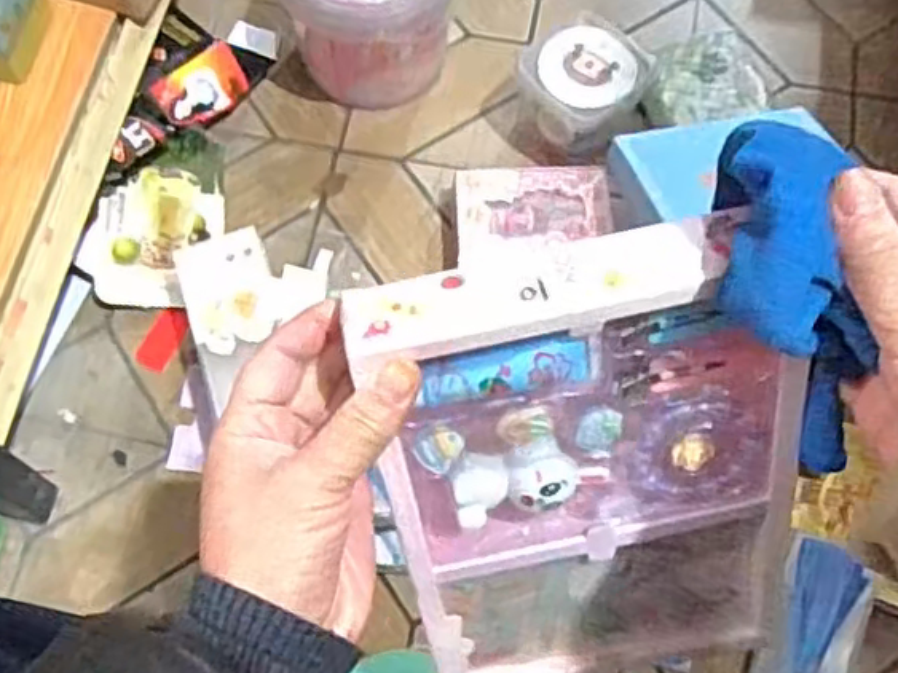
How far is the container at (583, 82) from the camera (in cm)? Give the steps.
Endpoints: (581, 22), (581, 157)
Actual size ≈ 11.7 cm
Size in the image = 157 − 22 = 135 px
Focal length ≈ 950 px
Distance from the camera = focal length × actual size / size in the image = 950 × 11.7 / 135 = 82.3 cm
